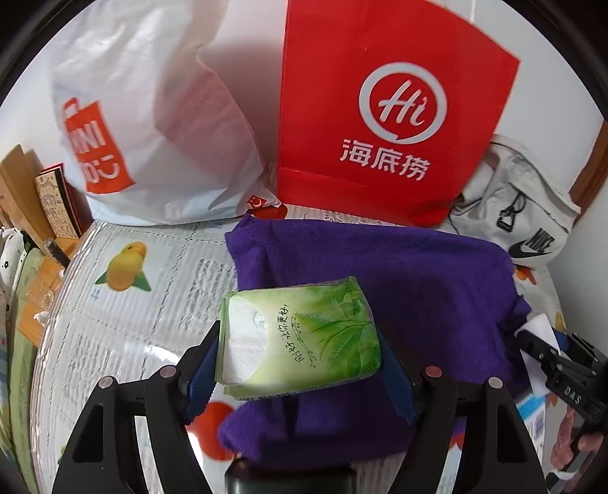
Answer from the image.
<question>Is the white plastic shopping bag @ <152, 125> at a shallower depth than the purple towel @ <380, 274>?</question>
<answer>yes</answer>
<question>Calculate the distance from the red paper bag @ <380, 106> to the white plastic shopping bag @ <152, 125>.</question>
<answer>about 188 millimetres</answer>
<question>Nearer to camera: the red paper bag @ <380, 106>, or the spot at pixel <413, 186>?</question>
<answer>the red paper bag @ <380, 106></answer>
